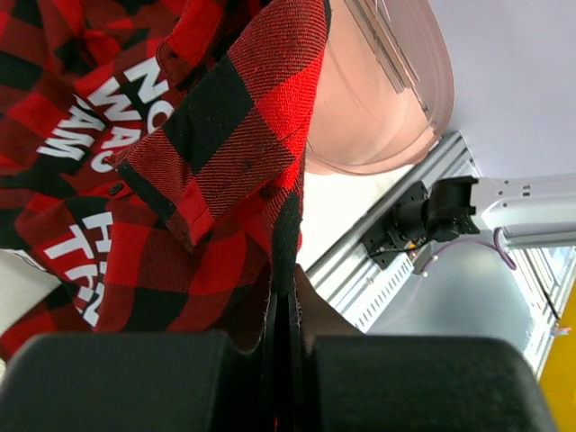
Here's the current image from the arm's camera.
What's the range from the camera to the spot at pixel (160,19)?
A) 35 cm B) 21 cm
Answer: A)
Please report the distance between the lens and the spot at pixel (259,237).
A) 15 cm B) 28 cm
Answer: A)
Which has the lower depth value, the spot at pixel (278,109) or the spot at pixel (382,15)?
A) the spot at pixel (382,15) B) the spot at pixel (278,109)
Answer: B)
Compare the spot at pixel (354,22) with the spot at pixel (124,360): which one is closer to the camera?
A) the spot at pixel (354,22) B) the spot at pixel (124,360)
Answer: B)
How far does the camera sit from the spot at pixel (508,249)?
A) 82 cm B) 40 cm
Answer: A)
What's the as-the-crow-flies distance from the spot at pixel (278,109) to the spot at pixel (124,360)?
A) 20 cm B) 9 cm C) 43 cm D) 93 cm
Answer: B)
